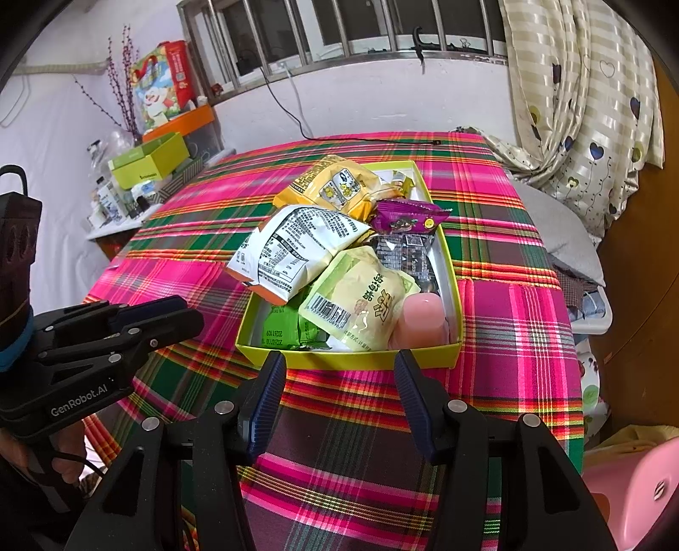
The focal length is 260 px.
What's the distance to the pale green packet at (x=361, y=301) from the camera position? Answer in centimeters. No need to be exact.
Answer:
About 17cm from the camera.
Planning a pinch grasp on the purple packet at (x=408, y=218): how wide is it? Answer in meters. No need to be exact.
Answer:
Around 0.03m, I'd say.
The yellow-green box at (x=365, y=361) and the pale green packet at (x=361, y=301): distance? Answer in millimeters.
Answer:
Approximately 39mm.
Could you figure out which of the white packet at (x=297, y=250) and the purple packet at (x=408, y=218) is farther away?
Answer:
It's the purple packet.
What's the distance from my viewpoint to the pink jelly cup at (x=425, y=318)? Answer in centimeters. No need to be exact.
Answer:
Maybe 14cm.
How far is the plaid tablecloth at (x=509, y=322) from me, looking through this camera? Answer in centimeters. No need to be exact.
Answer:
Maybe 17cm.
